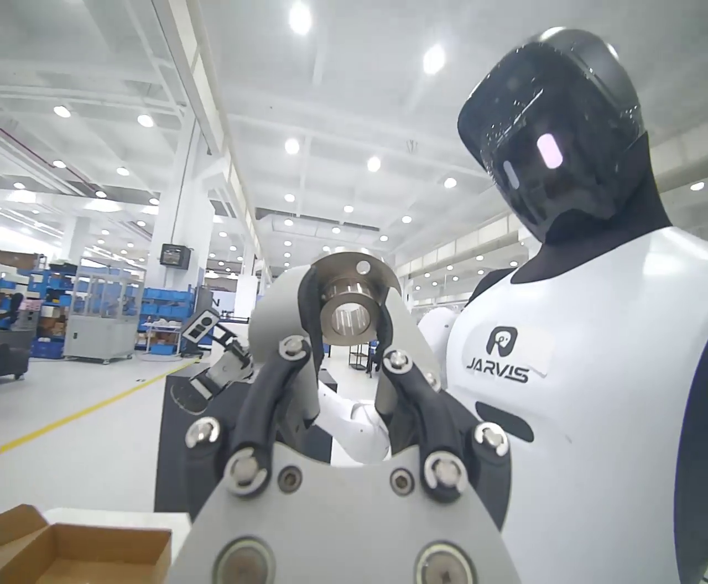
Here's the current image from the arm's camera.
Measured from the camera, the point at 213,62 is 410.7cm away.
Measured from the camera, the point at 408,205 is 706.0cm away.
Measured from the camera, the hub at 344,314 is 14.4cm away.
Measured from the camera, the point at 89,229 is 631.2cm away.
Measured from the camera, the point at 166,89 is 416.6cm away.
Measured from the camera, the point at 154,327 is 563.5cm away.
